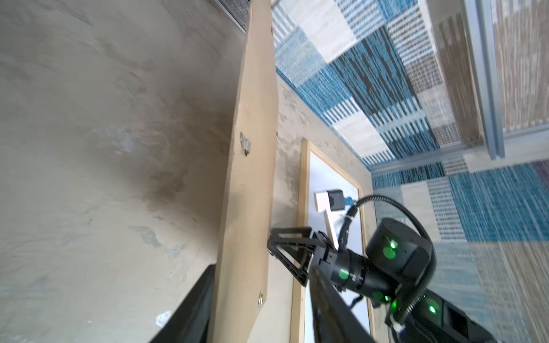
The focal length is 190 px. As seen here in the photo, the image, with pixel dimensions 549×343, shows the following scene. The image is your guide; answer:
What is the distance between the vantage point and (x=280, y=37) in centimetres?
50.2

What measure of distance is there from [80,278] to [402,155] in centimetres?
97.5

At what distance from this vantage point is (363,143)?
768mm

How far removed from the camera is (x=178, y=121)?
12.00 inches

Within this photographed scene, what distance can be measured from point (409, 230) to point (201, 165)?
0.335m

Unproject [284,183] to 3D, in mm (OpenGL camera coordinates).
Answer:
(44, -37, -440)

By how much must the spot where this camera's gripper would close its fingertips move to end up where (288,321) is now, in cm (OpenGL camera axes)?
(4.5, -21.8, -25.9)

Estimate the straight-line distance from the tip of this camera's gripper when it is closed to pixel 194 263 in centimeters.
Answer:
21.3

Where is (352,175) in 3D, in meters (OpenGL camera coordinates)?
(0.327, -0.033, -0.716)

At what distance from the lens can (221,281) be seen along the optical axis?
0.255 ft

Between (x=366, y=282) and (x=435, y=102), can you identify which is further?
(x=435, y=102)

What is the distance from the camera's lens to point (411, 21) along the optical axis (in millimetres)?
427

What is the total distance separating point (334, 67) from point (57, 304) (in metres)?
0.654

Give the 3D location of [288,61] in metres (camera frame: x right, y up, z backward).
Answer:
(0.067, 0.280, -0.550)

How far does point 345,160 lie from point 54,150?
72.1 cm

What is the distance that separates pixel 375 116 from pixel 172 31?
625 millimetres

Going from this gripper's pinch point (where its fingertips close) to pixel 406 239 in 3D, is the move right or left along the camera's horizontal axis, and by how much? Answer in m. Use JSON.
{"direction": "right", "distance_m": 0.199}

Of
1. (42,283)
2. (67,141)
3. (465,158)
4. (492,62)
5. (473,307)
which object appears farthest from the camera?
(465,158)

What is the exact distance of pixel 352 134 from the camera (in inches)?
28.94

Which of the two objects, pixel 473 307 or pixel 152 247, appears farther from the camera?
pixel 473 307

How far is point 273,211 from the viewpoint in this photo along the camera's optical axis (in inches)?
15.54

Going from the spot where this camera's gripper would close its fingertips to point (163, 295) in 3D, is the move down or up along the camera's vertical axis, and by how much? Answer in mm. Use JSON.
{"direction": "down", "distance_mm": 98}

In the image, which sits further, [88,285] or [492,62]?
[492,62]

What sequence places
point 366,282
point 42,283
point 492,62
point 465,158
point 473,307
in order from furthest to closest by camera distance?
point 465,158 > point 473,307 > point 492,62 > point 366,282 > point 42,283

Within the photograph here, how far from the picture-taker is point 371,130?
0.702 metres

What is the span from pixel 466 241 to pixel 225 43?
88.1 centimetres

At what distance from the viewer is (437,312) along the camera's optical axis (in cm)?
25.6
